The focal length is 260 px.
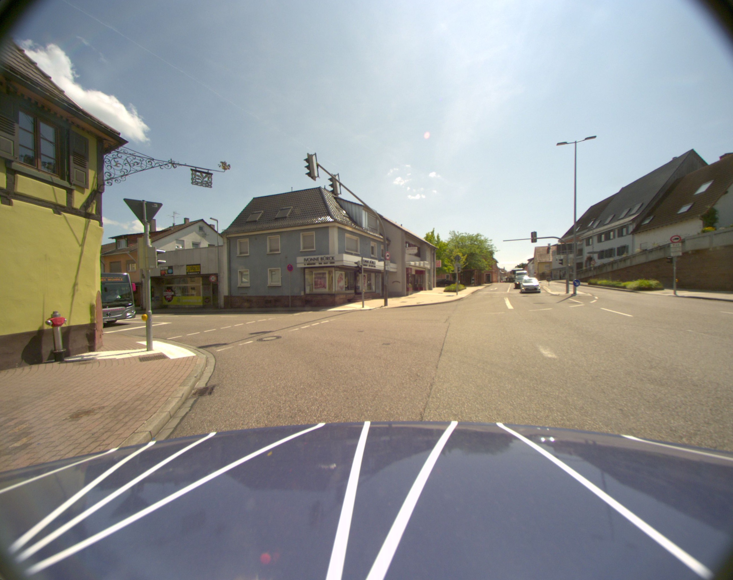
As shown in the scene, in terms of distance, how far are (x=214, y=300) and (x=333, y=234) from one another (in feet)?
56.5

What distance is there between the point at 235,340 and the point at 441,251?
39423mm

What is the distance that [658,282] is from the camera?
76.7ft

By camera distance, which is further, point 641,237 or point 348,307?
point 641,237

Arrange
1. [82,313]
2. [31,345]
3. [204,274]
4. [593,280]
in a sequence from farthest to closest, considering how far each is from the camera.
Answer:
[593,280]
[204,274]
[82,313]
[31,345]

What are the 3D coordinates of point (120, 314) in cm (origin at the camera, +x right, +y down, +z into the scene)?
(-1368, 117, 1423)

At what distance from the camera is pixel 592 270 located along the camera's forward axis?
1524 inches

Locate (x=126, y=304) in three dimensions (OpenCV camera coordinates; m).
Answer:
(-13.63, 0.68, 14.53)

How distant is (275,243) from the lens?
21.6 meters

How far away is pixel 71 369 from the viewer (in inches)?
242

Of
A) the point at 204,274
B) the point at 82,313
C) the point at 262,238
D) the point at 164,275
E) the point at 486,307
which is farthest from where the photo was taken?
the point at 164,275

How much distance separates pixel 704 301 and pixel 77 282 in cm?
3024

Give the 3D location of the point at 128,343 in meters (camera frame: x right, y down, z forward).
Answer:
(-8.83, 1.86, 9.49)

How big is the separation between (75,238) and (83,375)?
12.6ft

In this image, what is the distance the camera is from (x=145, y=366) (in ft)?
20.7

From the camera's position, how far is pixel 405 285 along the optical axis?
89.7ft

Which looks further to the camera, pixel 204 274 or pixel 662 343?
pixel 204 274

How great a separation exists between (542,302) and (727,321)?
9.13 m

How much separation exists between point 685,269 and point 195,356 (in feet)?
121

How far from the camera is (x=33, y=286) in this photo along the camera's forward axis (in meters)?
5.99

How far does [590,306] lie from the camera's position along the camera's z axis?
558 inches

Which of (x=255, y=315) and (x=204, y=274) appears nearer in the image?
(x=255, y=315)

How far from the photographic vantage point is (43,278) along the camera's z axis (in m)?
6.16
